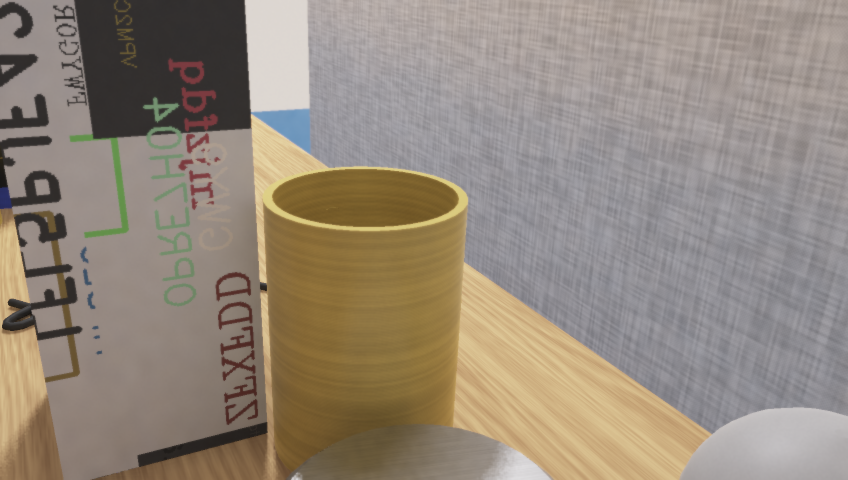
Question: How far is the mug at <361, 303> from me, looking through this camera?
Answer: 0.21 metres.

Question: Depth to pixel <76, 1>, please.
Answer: 0.19 metres.

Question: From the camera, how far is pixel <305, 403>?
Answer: 0.23 metres.

